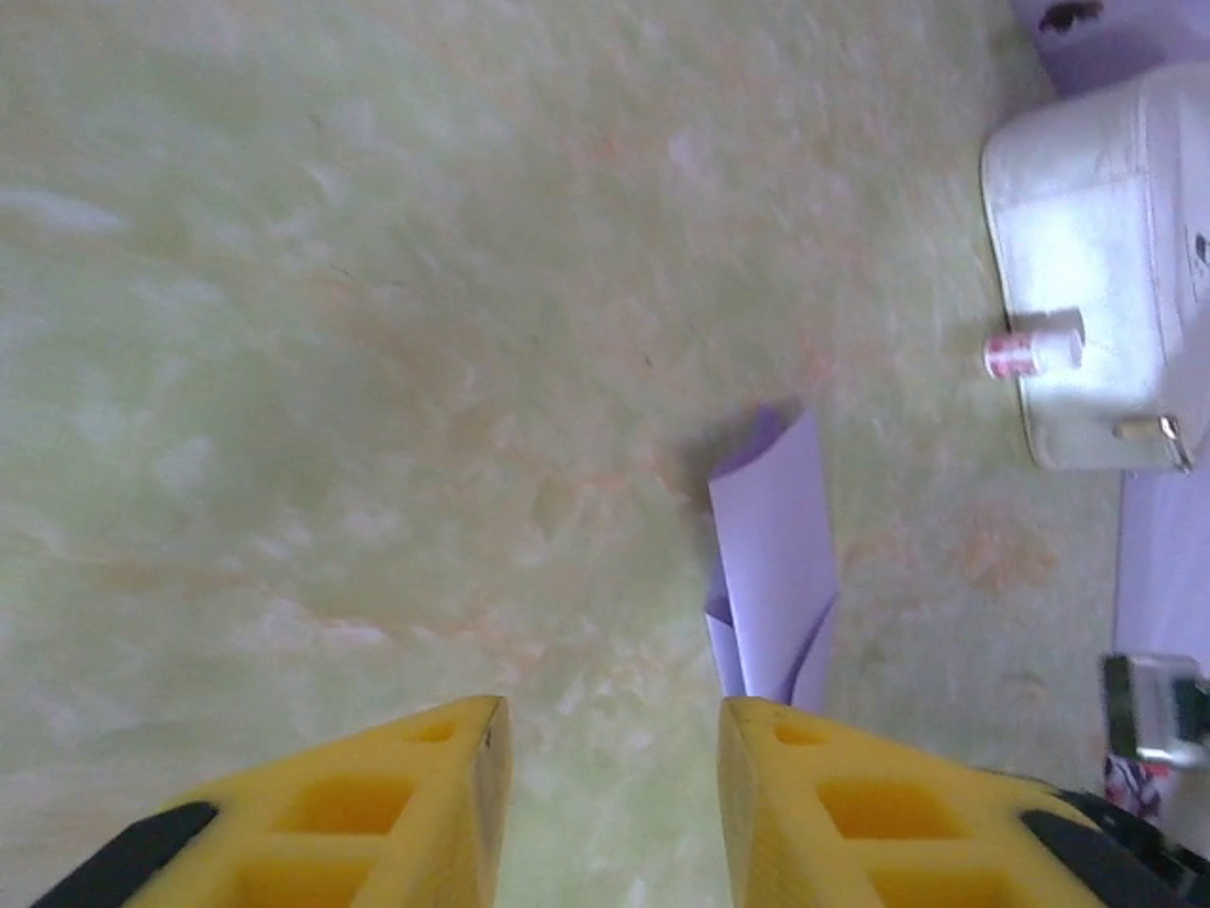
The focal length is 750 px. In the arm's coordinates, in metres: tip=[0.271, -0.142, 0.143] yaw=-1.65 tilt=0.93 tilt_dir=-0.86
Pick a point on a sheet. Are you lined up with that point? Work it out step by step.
Sheet: pixel (776, 549)
Going straight down, the gripper lands at: (271, 601)
Error right in the picture ≈ 0.207 m
Error up in the picture ≈ 0.011 m
Picture right, in the arm's axes = (cos(yaw), sin(yaw)) = (cos(-1.65), sin(-1.65)) = (-0.079, -0.997)
Picture up, in the arm's axes = (-sin(yaw), cos(yaw)) = (0.997, -0.079)
Move = error right × picture right + error up × picture up = 0.207 × (-0.079, -0.997) + 0.011 × (0.997, -0.079) = (-0.005, -0.207) m
New position = tip + move = (0.271, -0.142) + (-0.005, -0.207) = (0.266, -0.349) m
Distance to move = √((-0.005)² + (-0.207)²) = 0.207 m
Lined up (within 0.02 m)? 0.207 ≥ 0.02, so no
